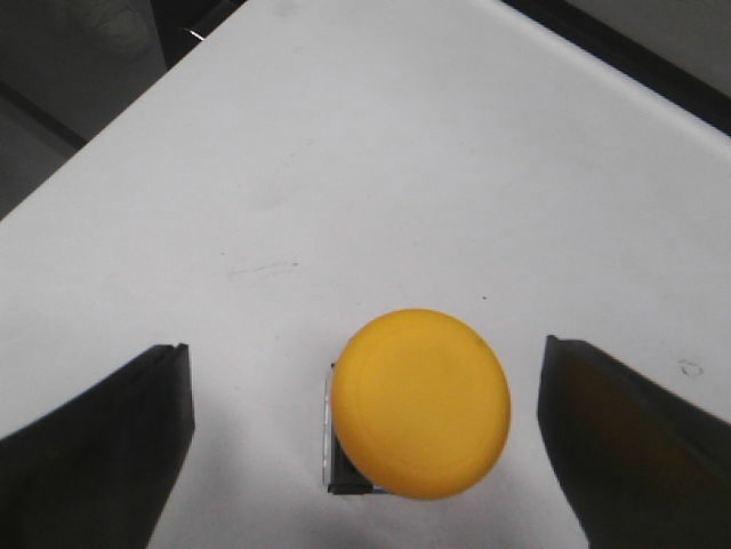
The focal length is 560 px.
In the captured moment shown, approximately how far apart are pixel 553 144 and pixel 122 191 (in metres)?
0.175

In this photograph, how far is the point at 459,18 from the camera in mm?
264

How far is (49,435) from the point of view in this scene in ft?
0.243

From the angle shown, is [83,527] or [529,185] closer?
[83,527]

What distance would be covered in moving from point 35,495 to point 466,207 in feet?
0.600

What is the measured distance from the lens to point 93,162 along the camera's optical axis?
20.6 centimetres

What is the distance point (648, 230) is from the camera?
0.232m

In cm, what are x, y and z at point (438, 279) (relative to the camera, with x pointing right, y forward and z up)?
(2.7, 20.9, -1.1)

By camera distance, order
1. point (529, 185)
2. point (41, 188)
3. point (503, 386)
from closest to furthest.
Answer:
point (503, 386) → point (41, 188) → point (529, 185)

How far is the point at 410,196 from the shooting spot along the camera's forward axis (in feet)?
0.727

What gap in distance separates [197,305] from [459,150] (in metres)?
0.122

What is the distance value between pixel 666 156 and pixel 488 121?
0.081 m

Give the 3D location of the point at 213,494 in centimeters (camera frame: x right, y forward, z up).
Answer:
(-4.6, 16.9, -7.4)

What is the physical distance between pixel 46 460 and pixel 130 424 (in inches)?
0.74

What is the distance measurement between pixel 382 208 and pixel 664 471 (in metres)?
0.153

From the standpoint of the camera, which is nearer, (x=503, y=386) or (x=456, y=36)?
(x=503, y=386)

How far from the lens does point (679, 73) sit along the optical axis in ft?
0.858

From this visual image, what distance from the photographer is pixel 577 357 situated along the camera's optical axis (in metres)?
0.102

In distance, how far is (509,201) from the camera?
0.746 ft

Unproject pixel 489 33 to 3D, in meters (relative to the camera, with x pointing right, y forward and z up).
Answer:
(0.057, 0.263, 0.101)

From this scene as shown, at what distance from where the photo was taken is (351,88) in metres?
0.238

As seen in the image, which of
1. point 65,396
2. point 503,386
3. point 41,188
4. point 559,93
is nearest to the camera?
point 503,386

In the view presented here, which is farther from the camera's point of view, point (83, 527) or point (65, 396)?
point (65, 396)
